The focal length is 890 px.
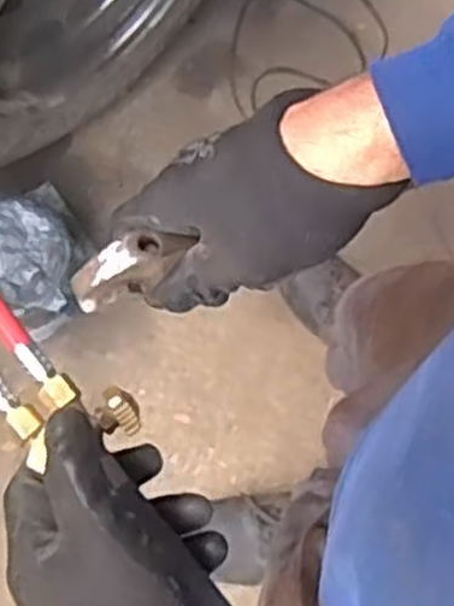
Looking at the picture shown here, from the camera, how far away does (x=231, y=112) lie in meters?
1.569

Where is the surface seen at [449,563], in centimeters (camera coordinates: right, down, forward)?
(7.5, 8.8, 33.1)

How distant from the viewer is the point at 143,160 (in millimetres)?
1525

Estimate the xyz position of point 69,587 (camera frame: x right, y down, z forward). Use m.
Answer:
(-0.069, 0.121, 0.400)

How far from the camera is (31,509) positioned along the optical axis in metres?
0.443

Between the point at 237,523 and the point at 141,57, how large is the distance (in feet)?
2.376

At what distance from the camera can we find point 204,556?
473 millimetres

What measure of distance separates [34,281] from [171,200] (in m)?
0.821

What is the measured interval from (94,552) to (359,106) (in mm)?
227

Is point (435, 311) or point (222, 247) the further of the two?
point (435, 311)

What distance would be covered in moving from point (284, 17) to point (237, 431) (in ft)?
2.363

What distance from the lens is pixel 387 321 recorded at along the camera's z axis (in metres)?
0.779

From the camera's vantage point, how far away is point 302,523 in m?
1.050

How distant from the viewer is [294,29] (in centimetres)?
155.3

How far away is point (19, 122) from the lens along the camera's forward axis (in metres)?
1.222

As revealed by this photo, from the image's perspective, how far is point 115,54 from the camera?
132.4 cm

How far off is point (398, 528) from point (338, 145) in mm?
159

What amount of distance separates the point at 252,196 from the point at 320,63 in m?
1.262

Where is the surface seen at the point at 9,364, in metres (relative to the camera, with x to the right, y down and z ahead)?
(-0.348, 0.097, 1.415)
